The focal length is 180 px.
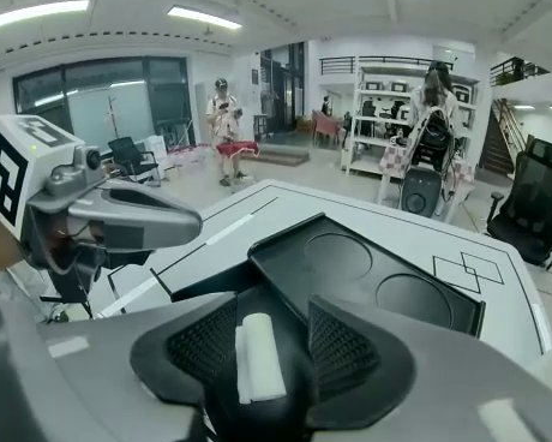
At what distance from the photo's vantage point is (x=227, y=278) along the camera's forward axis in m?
0.217

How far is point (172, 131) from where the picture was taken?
3686 millimetres

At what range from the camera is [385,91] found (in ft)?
7.021

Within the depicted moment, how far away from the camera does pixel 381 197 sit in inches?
71.05

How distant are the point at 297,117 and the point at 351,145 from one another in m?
2.995

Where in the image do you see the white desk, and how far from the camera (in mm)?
(241,209), 468 mm

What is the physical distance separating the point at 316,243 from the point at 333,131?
4.562 m

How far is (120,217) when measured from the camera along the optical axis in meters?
0.104

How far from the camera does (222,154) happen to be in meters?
2.239

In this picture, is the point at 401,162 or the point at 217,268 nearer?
the point at 217,268

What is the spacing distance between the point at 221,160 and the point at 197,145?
1615mm

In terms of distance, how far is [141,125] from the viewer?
9.833 ft

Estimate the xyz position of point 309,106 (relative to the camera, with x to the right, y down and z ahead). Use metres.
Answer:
(0.993, -3.405, 4.760)

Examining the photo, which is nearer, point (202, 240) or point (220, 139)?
point (202, 240)

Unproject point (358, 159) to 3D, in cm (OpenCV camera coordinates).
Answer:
(167.9, -124.5, 337.5)

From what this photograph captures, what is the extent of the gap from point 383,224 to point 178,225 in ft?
1.369

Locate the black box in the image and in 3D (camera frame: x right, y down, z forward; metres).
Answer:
(372, 268), at (0.112, 0.056, 0.194)

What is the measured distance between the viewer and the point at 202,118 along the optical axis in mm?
3626
